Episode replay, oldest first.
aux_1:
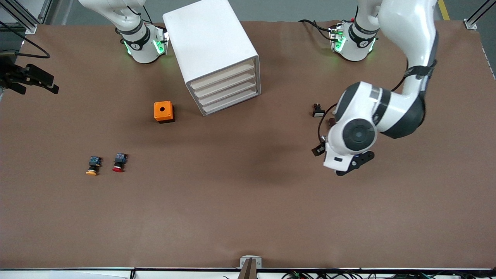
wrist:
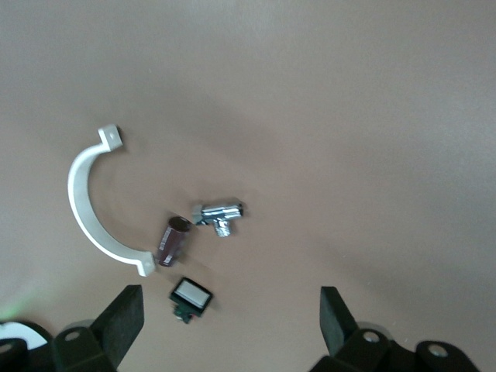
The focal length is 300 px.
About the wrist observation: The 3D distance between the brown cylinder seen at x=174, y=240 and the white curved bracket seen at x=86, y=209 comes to 14.6 cm.
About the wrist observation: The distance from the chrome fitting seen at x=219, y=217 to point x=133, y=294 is 20.7 cm.
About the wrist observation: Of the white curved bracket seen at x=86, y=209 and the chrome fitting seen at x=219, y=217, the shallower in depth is the chrome fitting.
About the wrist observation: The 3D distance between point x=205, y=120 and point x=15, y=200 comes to 34.8 cm.
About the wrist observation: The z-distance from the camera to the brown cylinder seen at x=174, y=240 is 36.1 cm.
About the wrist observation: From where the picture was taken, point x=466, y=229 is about 29.1 cm away.
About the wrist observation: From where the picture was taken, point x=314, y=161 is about 31.2 cm away.
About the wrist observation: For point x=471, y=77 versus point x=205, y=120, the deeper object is point x=205, y=120.
